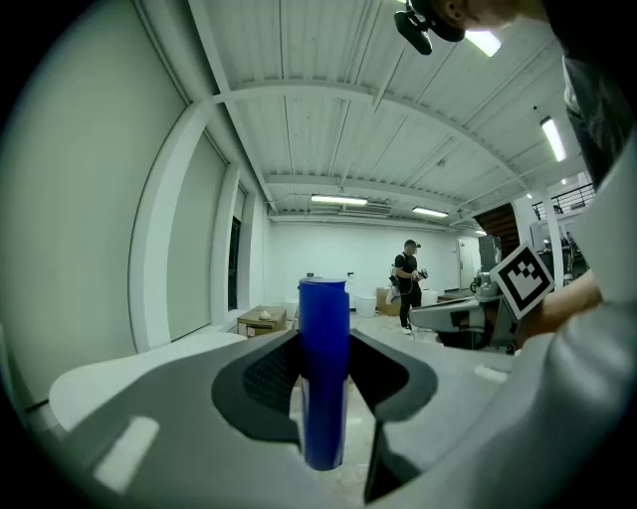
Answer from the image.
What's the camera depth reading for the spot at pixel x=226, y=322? about 5.0 feet
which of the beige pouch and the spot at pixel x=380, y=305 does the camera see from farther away beige pouch not found
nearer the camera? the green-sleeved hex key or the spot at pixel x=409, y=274 no green-sleeved hex key in view
